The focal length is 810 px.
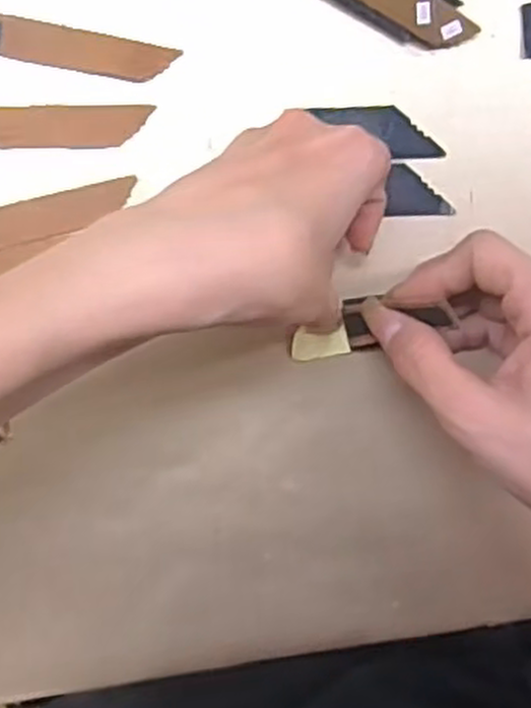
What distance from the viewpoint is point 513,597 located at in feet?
1.216

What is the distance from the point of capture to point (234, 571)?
0.362 meters

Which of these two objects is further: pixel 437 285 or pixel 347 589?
pixel 347 589

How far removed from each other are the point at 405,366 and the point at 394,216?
0.245 ft

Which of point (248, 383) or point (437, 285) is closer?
point (437, 285)

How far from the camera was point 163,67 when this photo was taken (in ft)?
1.064

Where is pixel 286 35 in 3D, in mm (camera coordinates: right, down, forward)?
(9, -131, 327)

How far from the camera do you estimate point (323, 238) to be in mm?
255

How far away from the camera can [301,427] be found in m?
0.352

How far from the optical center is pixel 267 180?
0.245 meters

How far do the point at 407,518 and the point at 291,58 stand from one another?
0.205 meters

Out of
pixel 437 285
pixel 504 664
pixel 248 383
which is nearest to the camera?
pixel 437 285

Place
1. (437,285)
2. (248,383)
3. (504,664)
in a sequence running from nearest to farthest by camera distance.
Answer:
(437,285), (248,383), (504,664)

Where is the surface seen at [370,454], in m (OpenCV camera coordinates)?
(0.046, 0.044, 0.360)

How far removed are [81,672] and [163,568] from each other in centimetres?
5.7

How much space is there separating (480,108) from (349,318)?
10.5 centimetres

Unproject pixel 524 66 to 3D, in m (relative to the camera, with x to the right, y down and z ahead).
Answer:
(0.110, -0.123, 0.338)

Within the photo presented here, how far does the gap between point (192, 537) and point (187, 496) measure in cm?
1.9

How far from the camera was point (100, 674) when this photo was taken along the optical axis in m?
0.362

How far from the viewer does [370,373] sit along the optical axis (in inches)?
13.91

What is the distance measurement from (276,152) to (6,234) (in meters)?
0.130

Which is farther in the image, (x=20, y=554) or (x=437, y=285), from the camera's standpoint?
(x=20, y=554)

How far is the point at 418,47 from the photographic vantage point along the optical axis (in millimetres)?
328
